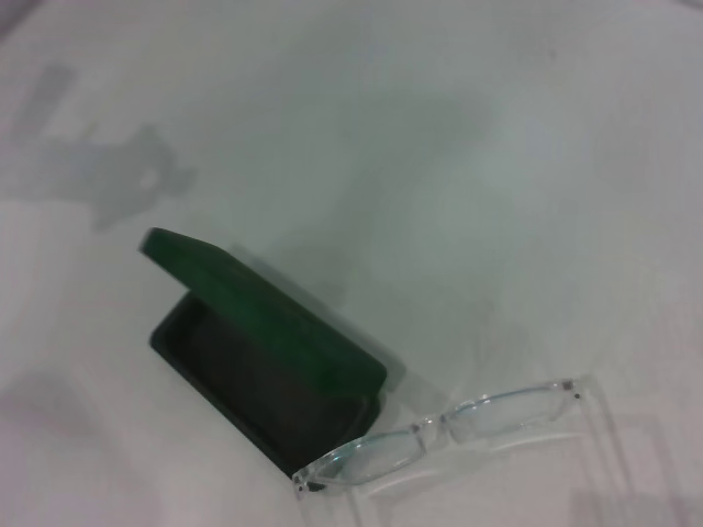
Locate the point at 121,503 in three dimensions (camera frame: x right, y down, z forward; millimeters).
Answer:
(-145, 146, 411)

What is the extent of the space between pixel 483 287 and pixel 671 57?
0.579 ft

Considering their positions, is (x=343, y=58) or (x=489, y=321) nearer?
(x=489, y=321)

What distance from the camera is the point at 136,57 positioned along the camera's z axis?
1.961 ft

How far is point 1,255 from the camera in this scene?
54.0 cm

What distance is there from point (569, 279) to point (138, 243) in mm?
307

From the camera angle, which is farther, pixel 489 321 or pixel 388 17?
pixel 388 17

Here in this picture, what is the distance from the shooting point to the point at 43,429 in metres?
0.456

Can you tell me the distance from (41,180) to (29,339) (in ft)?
0.484

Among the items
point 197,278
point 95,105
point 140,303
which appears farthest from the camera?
point 95,105

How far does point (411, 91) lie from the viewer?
1.487 feet

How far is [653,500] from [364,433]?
144 mm

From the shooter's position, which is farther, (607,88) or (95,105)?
(95,105)

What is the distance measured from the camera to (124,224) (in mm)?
507

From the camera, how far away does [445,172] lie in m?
0.416

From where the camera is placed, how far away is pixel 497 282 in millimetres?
373

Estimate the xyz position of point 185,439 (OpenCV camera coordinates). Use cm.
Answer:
(-10.8, 10.8, 41.6)

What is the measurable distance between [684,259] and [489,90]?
0.163 meters

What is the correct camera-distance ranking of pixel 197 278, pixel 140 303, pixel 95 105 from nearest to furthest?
pixel 197 278
pixel 140 303
pixel 95 105

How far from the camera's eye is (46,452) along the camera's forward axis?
17.59 inches

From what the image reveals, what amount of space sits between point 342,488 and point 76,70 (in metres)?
0.474

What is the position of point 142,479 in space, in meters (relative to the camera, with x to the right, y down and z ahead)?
(-0.133, 0.132, 0.413)

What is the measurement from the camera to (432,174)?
419 millimetres
